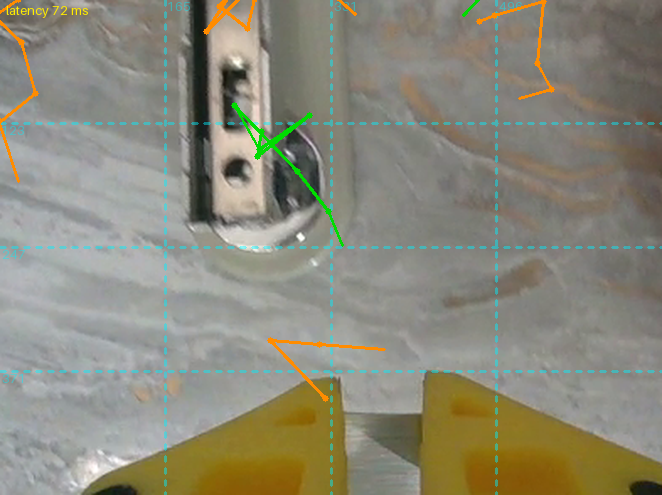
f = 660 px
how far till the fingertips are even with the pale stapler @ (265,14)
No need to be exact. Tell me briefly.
Around 5 centimeters to go.
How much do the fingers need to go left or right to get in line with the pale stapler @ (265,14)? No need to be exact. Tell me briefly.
Best guess: 2 centimeters to the left.
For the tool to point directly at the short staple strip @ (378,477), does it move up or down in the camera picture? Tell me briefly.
I'd say down.
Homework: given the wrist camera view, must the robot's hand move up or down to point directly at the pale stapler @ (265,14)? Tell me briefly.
Up from the camera's view.
